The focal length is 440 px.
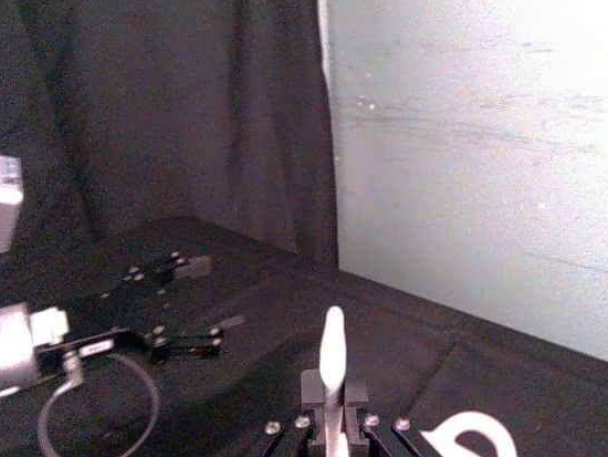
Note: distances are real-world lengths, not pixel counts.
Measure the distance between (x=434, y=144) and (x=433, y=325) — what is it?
0.413 m

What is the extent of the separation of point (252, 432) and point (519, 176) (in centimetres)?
59.2

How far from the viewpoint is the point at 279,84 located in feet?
2.851

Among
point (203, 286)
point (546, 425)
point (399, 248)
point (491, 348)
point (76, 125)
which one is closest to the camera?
point (546, 425)

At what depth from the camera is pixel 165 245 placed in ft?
2.499

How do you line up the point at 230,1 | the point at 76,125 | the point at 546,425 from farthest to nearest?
the point at 230,1 → the point at 76,125 → the point at 546,425

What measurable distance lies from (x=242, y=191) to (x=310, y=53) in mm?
314

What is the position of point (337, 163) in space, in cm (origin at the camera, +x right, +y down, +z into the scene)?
(7.5, -14.6, 96.9)

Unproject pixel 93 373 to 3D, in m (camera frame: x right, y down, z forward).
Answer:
(-0.227, 0.156, 0.467)

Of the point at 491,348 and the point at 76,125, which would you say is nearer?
the point at 491,348

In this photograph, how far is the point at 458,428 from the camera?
292 mm

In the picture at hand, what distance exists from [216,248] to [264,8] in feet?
1.495

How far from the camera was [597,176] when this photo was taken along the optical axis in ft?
2.137

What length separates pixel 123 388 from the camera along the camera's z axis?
444 millimetres

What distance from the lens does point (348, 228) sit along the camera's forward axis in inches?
39.88

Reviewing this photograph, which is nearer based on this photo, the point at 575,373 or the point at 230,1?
the point at 575,373

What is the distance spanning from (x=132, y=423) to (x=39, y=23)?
1.899 feet

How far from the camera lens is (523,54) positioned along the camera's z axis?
65.7 cm

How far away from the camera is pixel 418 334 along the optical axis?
1.603 ft

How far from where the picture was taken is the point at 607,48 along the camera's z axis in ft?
1.933

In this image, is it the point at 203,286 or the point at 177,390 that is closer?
the point at 177,390

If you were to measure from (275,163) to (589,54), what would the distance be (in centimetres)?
58.1

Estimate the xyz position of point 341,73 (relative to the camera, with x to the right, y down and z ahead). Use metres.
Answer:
(0.075, -0.316, 0.880)
